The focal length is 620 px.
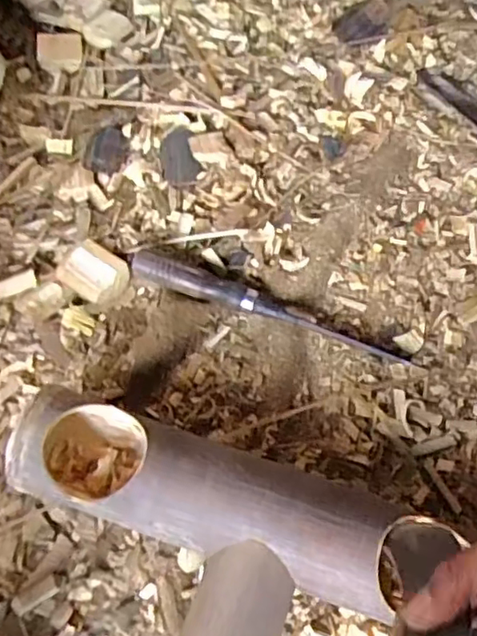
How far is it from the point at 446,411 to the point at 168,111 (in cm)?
37.7

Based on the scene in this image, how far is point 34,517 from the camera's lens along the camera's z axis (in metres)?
0.465

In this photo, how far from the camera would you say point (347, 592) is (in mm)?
382

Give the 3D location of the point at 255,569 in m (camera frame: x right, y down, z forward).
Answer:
(0.011, 0.156, 0.385)

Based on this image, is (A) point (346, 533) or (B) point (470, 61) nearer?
(A) point (346, 533)

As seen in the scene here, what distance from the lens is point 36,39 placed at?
641 mm

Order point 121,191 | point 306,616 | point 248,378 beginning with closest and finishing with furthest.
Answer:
point 306,616, point 248,378, point 121,191

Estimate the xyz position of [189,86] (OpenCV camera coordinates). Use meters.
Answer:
(-0.048, -0.229, 0.609)

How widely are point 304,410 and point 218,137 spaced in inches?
10.76

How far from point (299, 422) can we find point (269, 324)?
88 millimetres

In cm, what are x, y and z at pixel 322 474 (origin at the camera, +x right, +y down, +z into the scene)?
(6.4, 11.8, 46.5)

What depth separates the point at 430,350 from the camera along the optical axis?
1.684 feet

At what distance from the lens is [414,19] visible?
65.0 cm

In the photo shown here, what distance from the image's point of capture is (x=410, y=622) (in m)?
0.311

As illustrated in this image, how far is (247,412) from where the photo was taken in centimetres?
48.7

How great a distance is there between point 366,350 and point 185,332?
0.150 metres

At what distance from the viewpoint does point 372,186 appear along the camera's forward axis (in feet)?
1.873

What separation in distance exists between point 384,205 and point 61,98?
0.336 metres

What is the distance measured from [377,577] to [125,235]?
0.344 m

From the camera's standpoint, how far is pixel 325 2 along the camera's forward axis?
0.650 metres

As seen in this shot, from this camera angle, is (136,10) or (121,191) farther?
(136,10)

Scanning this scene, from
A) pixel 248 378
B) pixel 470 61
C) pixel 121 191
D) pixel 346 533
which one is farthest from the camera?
pixel 470 61

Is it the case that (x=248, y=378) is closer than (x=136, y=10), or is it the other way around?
(x=248, y=378)
